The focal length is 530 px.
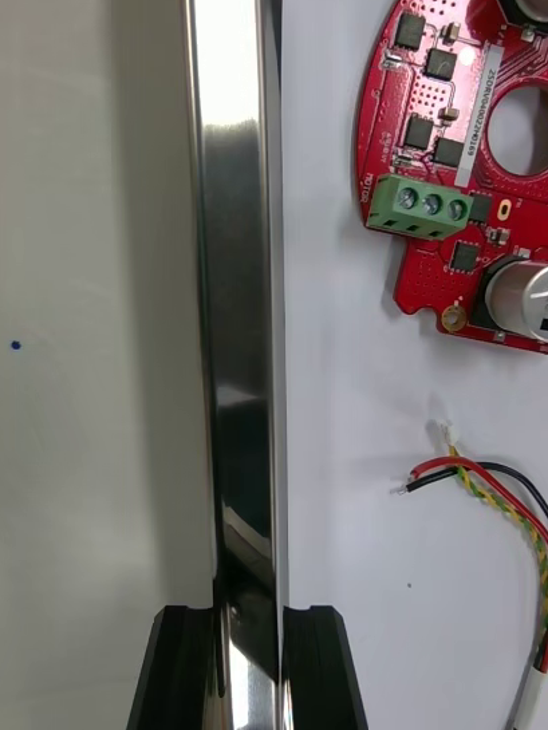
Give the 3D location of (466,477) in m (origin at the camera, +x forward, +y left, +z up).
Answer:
(0.144, -0.052, -0.030)

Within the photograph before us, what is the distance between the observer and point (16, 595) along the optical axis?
0.371ft

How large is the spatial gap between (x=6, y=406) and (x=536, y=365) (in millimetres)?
130

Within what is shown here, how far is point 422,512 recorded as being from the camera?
0.473 ft

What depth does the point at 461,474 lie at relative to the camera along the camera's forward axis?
0.143m

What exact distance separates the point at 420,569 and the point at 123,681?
0.274 feet

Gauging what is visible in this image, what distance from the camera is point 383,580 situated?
146 millimetres

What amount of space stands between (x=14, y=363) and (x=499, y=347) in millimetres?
115

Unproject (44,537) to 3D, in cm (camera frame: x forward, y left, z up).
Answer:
(11.2, 5.0, -3.8)

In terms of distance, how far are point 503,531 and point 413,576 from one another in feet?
0.100

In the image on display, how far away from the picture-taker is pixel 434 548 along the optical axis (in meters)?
0.149

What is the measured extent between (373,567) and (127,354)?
88 millimetres

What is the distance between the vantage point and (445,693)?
0.547 feet

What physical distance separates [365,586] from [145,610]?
0.059m

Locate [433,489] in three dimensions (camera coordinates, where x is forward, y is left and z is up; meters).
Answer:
(0.143, -0.043, -0.033)

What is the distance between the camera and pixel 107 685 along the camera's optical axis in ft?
0.405

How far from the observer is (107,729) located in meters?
0.129

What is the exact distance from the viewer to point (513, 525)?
15.7 centimetres
